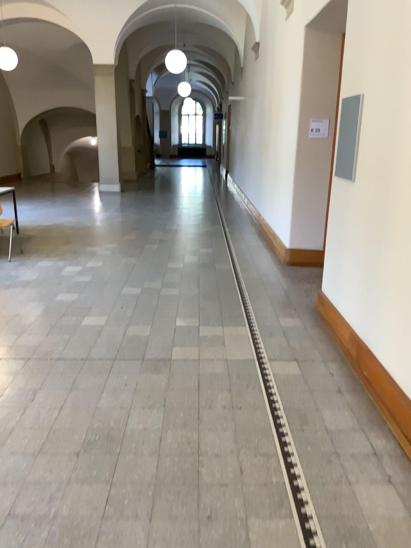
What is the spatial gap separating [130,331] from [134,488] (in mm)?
1743

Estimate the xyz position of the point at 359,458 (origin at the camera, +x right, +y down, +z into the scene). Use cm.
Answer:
(78, 96, 229)

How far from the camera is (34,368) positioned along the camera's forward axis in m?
3.11

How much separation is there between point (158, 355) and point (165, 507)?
143 cm

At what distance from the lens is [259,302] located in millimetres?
4355

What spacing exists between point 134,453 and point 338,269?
220 cm

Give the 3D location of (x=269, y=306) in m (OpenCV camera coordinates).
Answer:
(0.61, 0.36, 4.26)

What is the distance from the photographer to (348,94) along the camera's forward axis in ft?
11.2

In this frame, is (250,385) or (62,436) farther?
(250,385)

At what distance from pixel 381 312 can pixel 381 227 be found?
53 centimetres

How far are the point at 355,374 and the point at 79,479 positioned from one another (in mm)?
1875

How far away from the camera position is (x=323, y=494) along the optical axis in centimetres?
205

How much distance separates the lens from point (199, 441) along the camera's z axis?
2398 mm

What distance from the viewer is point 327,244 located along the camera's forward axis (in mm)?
3889

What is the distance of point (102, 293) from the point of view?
4.51 meters

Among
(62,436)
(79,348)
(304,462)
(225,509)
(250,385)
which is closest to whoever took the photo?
(225,509)

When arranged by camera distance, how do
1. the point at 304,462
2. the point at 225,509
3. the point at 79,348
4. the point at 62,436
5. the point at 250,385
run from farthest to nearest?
the point at 79,348, the point at 250,385, the point at 62,436, the point at 304,462, the point at 225,509

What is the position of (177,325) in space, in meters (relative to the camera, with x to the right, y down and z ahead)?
(-0.23, 0.48, 3.83)

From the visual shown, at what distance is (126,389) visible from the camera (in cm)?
286

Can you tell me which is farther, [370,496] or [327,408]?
[327,408]

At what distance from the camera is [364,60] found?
10.2ft

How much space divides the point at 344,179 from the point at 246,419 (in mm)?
1958
